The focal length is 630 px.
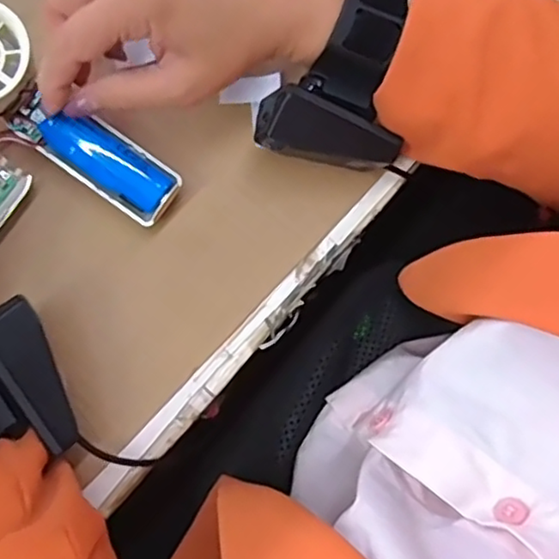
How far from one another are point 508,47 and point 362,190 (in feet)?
0.32

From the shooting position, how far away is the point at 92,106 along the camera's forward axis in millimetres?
294

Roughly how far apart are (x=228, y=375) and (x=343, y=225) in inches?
4.02

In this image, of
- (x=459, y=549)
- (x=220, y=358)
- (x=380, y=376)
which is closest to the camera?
(x=459, y=549)

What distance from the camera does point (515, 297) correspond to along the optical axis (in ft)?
0.91

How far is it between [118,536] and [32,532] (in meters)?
0.10

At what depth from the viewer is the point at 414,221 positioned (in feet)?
1.46

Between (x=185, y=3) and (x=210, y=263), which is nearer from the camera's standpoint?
(x=185, y=3)

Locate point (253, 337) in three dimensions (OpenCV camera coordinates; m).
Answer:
(-0.016, 0.030, 0.343)

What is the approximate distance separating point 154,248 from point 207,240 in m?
0.03

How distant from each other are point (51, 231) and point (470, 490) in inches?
9.06

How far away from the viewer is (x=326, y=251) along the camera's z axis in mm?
352

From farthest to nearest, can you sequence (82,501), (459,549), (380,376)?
(380,376) → (82,501) → (459,549)

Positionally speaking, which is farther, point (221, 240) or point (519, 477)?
point (221, 240)

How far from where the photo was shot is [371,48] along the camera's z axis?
0.29 metres

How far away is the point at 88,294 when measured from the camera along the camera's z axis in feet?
1.06

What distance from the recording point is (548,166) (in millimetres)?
331

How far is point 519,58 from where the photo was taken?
0.31m

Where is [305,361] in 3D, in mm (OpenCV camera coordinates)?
(15, 55, 445)

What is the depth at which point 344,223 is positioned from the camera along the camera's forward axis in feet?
1.16

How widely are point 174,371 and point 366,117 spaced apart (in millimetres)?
162

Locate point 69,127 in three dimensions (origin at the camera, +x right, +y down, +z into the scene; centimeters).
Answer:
(-10.8, -7.8, 30.6)
